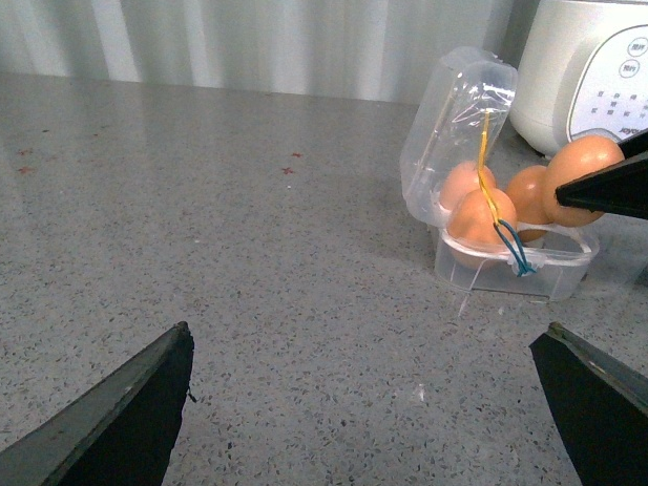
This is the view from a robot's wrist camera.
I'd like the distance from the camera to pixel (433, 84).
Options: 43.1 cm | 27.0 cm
27.0 cm
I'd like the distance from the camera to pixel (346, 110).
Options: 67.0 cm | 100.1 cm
67.0 cm
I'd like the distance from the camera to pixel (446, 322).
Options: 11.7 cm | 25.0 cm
25.0 cm
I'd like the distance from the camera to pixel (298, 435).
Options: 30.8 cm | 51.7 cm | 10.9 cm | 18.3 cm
18.3 cm
